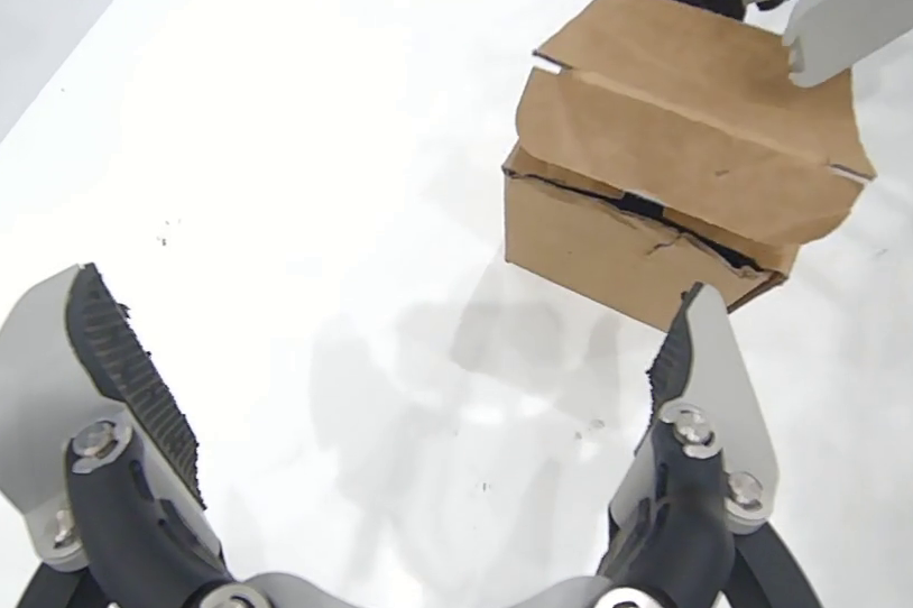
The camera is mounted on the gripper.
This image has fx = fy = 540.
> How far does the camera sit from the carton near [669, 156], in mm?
137 millimetres
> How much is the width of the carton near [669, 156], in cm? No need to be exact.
8 centimetres
